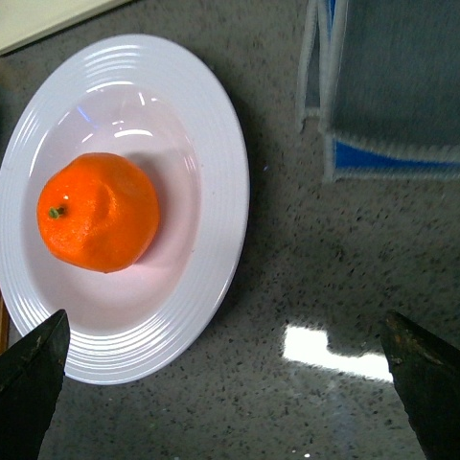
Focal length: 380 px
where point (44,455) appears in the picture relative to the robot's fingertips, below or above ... below
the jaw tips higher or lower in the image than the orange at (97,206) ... lower
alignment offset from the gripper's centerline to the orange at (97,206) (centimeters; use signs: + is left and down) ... [5.7, 2.1]
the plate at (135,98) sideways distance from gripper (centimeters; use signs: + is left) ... 4.2
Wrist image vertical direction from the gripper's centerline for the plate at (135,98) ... up
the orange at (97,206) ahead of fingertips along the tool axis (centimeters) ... 11.2
